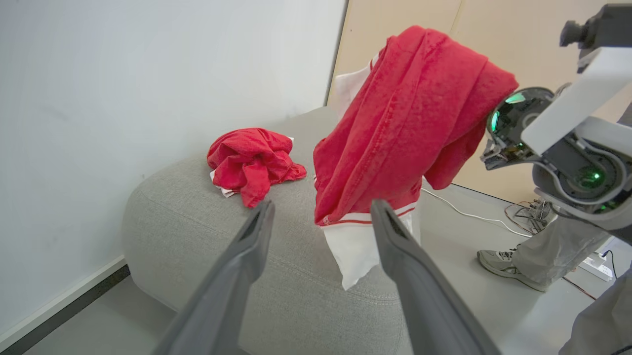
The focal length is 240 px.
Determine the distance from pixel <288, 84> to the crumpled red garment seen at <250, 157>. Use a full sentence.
Pixel <288, 84> and the crumpled red garment seen at <250, 157> sit about 75.3cm from each other.
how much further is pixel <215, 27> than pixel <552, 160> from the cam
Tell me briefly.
Relative to pixel <552, 160>, pixel <215, 27> is further back by 45.3cm.
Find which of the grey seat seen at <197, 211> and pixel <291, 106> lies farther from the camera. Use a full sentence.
Between the grey seat seen at <197, 211> and pixel <291, 106>, the more distant from the lens is pixel <291, 106>.
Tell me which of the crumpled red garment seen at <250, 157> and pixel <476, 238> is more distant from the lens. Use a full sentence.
Of the crumpled red garment seen at <250, 157> and pixel <476, 238>, the more distant from the viewpoint is pixel <476, 238>.
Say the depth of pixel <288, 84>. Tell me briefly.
In this image, the depth of pixel <288, 84> is roughly 106.8cm.
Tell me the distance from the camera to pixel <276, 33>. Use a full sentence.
Relative to the camera, pixel <276, 33> sits at a depth of 85.9cm.
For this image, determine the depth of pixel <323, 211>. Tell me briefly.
The distance between the lens and pixel <323, 211> is 24.4cm.
